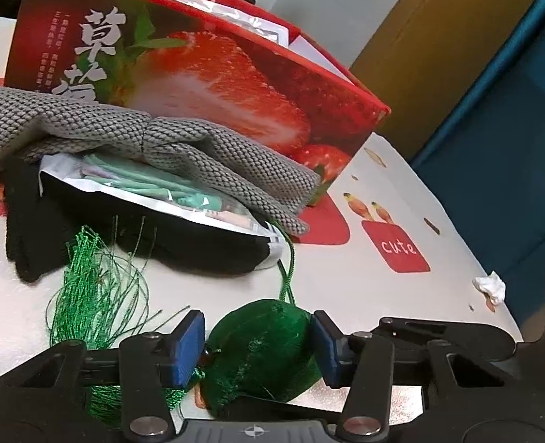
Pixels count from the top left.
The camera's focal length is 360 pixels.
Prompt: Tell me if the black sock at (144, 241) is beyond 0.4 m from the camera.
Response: No.

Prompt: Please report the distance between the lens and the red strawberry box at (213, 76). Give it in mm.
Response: 237 mm.

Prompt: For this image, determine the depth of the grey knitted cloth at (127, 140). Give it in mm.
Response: 212 mm.

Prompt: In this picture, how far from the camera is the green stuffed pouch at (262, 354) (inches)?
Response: 5.6 in.

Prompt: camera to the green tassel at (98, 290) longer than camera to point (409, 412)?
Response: No.

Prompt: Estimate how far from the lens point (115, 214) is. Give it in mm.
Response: 187 mm.

